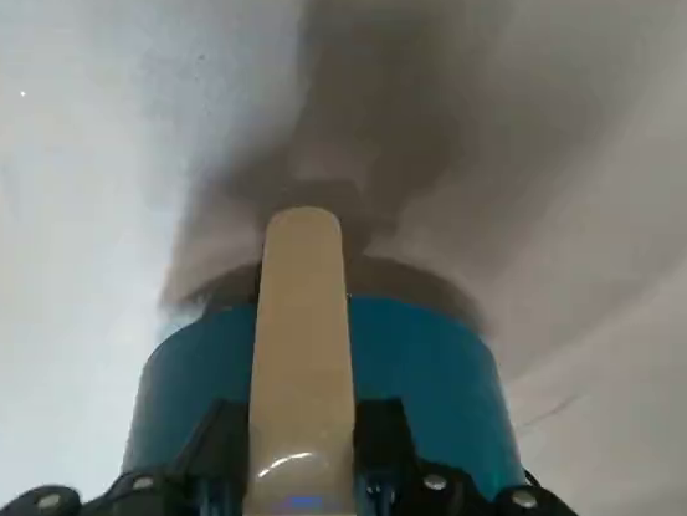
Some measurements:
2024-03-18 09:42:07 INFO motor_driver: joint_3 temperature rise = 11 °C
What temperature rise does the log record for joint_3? The recorded temperature rise for joint_3 is 11 °C.
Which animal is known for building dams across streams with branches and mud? The beaver is known for building such dams.
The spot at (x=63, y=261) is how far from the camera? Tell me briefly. Somewhere near 9.8 in.
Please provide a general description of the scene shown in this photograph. A beige, round-ended piece extends up the middle of the view in front of a curved blue shape, with black fittings along the bottom edge. Behind them is a plain, pale greyish surface marked by soft, dark shadows.
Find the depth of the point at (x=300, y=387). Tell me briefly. Approximately 5.2 in.
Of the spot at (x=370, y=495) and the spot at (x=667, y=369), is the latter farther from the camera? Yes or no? yes
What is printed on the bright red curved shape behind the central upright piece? The curved shape is blue rather than red, and no printing is visible on it.
